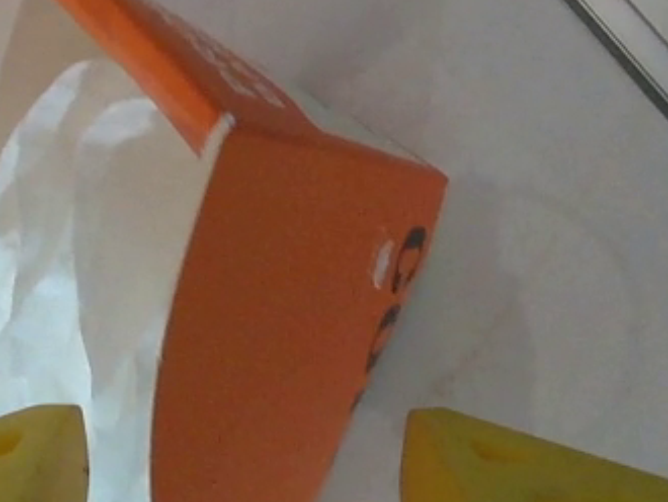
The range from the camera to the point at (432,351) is 22.0 centimetres.
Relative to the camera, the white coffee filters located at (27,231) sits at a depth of 11.0 centimetres.
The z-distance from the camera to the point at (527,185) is 21.5 centimetres.
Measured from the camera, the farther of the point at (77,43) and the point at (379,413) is the point at (379,413).
